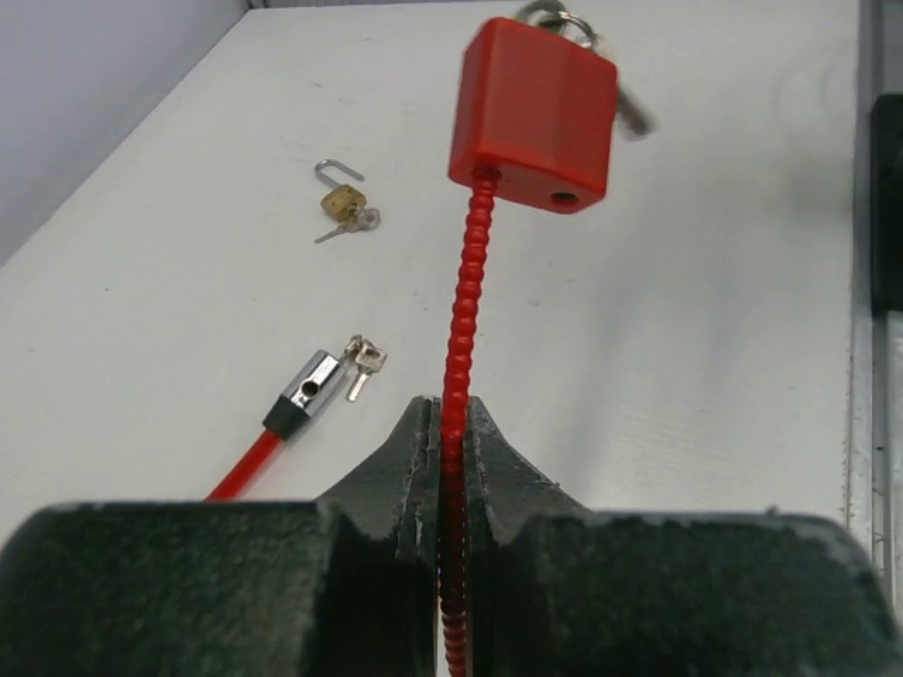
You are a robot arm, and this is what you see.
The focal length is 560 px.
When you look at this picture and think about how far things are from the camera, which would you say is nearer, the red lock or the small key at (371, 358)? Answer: the red lock
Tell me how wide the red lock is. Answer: approximately 3.3cm
